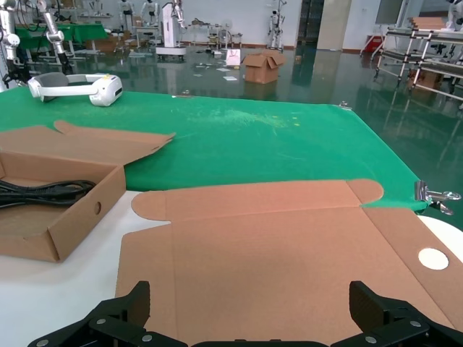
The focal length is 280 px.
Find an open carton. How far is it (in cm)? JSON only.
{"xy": [262, 66], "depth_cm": 359.8}
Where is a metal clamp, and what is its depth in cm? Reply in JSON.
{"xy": [434, 194], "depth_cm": 50.2}
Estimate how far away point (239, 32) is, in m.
5.872
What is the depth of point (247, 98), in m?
3.350
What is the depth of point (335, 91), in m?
3.740
